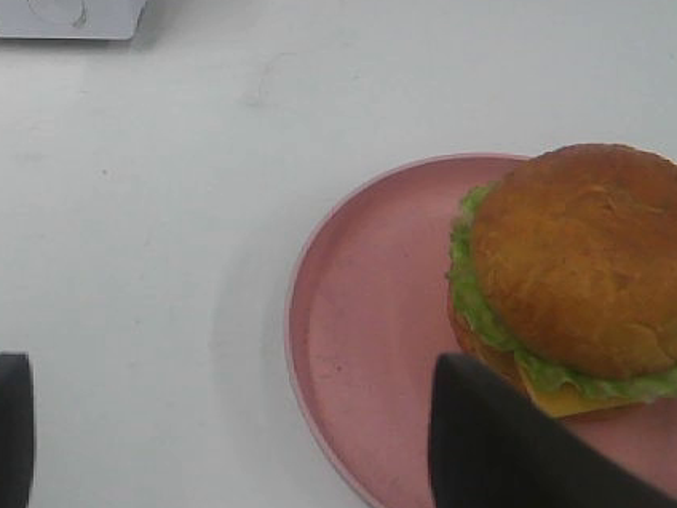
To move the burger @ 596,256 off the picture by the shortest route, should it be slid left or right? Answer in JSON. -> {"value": "right"}
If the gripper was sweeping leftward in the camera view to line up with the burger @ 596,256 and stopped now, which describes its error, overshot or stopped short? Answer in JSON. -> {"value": "overshot"}
